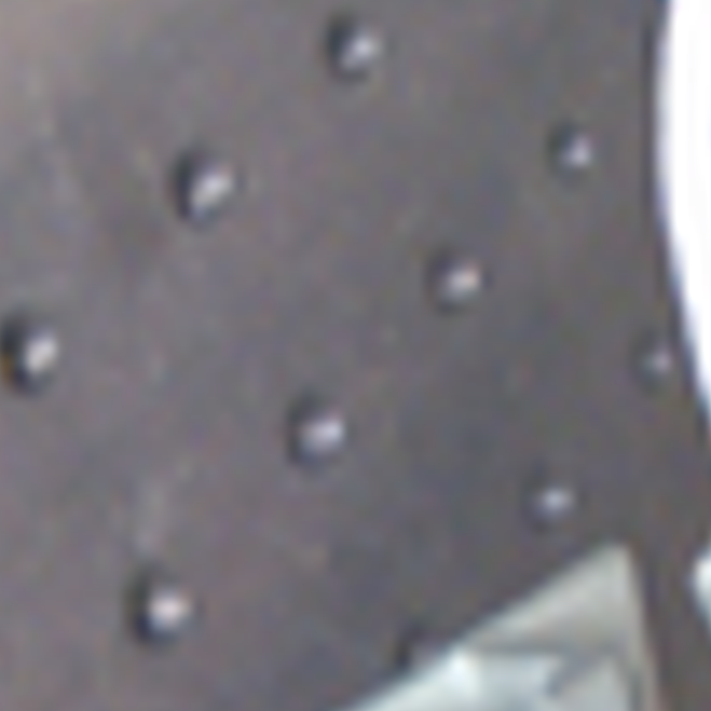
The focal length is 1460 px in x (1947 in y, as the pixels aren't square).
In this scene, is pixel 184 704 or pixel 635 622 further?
pixel 635 622

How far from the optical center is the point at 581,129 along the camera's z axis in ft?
0.623

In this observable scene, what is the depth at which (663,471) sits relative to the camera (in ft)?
0.631

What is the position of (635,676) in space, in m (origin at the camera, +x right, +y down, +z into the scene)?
(0.036, 0.031, 0.184)

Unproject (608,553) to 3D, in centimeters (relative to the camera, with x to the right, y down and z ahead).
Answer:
(3.2, 1.9, 18.4)

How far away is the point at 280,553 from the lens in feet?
0.525

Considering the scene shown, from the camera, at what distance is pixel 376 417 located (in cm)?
16.8

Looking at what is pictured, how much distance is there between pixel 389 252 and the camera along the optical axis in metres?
0.171

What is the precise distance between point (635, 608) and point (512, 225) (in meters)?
0.041

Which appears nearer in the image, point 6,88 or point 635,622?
point 6,88

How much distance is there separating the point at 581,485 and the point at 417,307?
30 mm

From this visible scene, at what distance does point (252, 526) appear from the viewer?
6.24 inches

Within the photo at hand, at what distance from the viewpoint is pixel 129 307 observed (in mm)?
153

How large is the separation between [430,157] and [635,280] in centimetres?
3.5

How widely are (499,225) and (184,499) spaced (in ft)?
0.166

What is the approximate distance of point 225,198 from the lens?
161mm

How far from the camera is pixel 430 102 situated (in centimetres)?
17.6

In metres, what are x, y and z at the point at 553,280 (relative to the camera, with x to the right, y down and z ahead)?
(0.025, -0.007, 0.185)

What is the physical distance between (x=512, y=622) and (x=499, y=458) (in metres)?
0.015

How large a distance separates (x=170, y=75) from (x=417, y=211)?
0.033 meters
